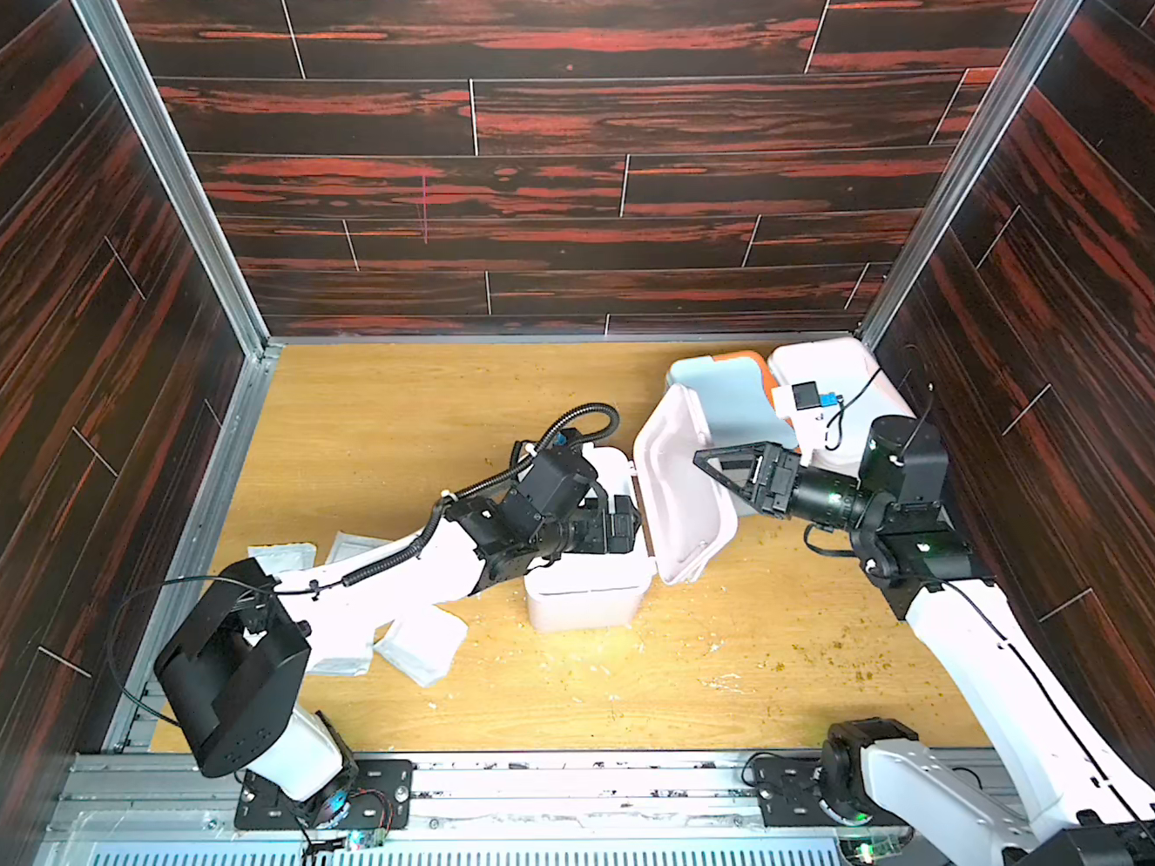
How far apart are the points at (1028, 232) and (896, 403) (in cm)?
27.7
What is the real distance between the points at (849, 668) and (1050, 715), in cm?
43.6
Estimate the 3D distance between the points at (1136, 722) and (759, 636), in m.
0.400
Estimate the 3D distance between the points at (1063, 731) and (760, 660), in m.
0.442
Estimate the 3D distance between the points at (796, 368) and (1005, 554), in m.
0.386
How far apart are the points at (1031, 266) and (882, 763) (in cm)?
66.3
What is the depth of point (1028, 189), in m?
0.856
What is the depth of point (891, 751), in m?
0.629
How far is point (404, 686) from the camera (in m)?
0.825
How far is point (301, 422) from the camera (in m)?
1.107
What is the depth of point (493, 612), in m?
0.899
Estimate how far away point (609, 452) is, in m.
0.903
